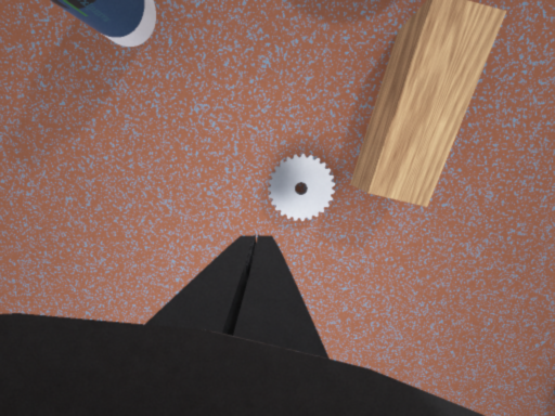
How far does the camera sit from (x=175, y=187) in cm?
20.5

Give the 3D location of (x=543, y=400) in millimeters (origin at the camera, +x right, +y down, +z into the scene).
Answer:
(296, 214, 253)

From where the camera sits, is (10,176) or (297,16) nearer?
(297,16)

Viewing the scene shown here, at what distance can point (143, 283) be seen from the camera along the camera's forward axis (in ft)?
0.75

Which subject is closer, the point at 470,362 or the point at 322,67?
the point at 322,67

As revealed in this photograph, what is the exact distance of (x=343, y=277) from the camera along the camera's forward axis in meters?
0.22

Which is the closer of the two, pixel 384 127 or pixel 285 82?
pixel 384 127

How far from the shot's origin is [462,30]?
133mm

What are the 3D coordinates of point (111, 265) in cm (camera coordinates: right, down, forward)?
(-16.4, 5.7, 22.5)

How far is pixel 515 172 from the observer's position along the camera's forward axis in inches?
7.66

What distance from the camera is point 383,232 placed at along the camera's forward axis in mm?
210

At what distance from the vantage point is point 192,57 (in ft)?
0.59

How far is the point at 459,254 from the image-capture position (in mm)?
214

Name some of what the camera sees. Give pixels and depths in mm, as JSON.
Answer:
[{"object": "block", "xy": [425, 98], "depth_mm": 142}, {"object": "gear", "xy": [295, 174], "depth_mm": 187}]

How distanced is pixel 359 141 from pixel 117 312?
292mm

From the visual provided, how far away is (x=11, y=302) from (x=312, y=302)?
314mm

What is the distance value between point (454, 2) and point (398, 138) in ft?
0.25

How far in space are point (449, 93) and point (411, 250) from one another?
0.13 meters
